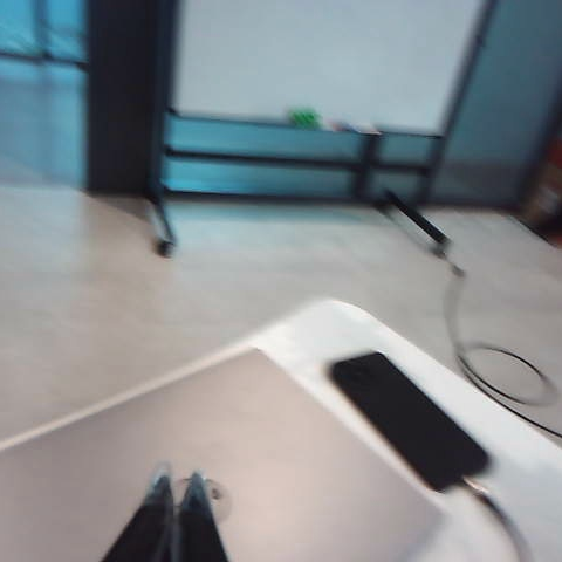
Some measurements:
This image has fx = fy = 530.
the black phone located at (426, 438) camera distance = 49.0 cm
the black phone located at (426, 438) len = 15.8 cm
